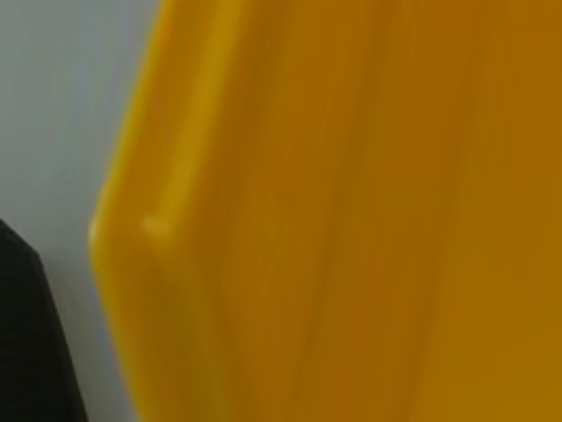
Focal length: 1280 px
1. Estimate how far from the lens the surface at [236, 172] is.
approx. 18.8 centimeters
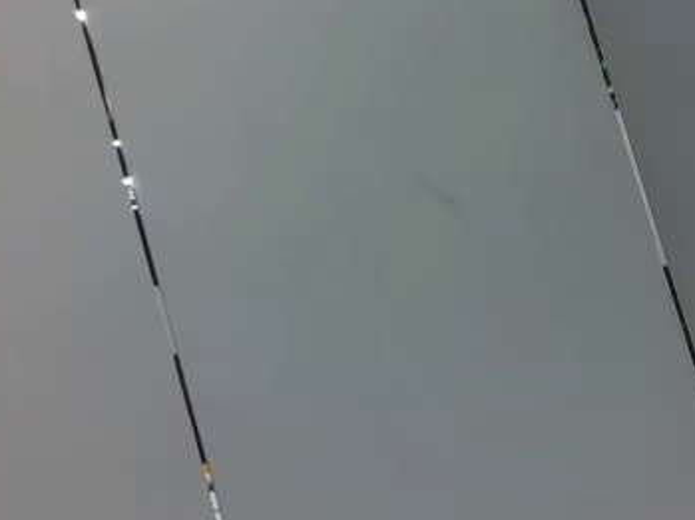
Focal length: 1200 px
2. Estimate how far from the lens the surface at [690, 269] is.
approx. 97.5 centimeters
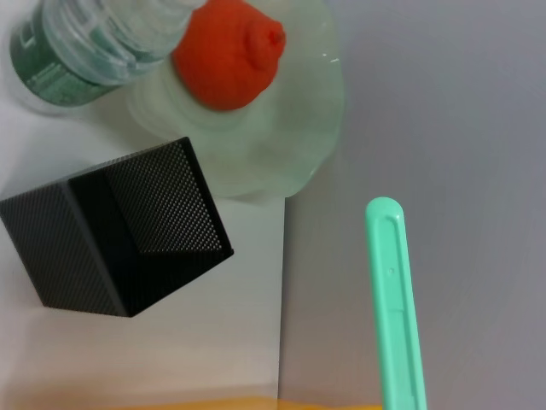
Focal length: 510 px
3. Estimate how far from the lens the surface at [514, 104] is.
approx. 34.9 centimeters
